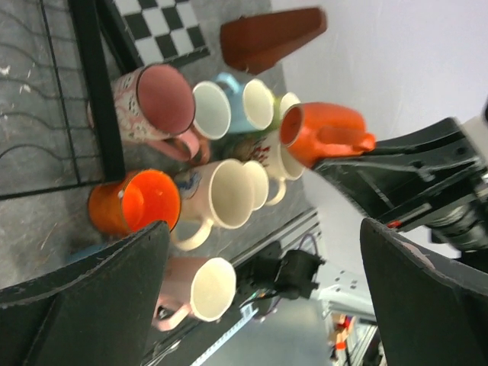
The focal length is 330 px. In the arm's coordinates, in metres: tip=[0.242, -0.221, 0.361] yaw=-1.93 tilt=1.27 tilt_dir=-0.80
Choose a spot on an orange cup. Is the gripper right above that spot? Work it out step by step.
Orange cup: pixel (139, 201)
Where the gripper would land: (4, 234)
Gap right in the image: about 0.141 m
Gap up in the image: about 0.045 m
Image right, in the arm's axes = (cos(yaw), sin(yaw)) = (cos(-1.93), sin(-1.93)) = (-0.352, -0.936)
Image up, in the arm's axes = (-sin(yaw), cos(yaw)) = (0.936, -0.352)
Move = gap right * image right + gap up * image up = 0.141 * (-0.352, -0.936) + 0.045 * (0.936, -0.352) = (-0.008, -0.148) m
New position = tip + move = (0.242, -0.221) + (-0.008, -0.148) = (0.234, -0.369) m
Length of the move = sqrt((-0.008)^2 + (-0.148)^2) = 0.148 m
Lined up (within 0.02 m)? 0.148 >= 0.02, so no
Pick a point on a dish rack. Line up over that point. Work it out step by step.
Dish rack: pixel (23, 69)
Where the gripper would land: (4, 234)
Gap right in the image: about -0.010 m (as if seen from straight overhead; perspective puts the point's pixel right of the landing spot)
Gap up in the image: about 0.179 m
Image right, in the arm's axes = (cos(yaw), sin(yaw)) = (cos(-1.93), sin(-1.93)) = (-0.352, -0.936)
Image up, in the arm's axes = (-sin(yaw), cos(yaw)) = (0.936, -0.352)
Move = gap right * image right + gap up * image up = -0.010 * (-0.352, -0.936) + 0.179 * (0.936, -0.352) = (0.171, -0.054) m
New position = tip + move = (0.242, -0.221) + (0.171, -0.054) = (0.413, -0.275) m
Length of the move = sqrt(0.171^2 + (-0.054)^2) = 0.179 m
Lined up to begin with (within 0.02 m)? 0.179 >= 0.02, so no
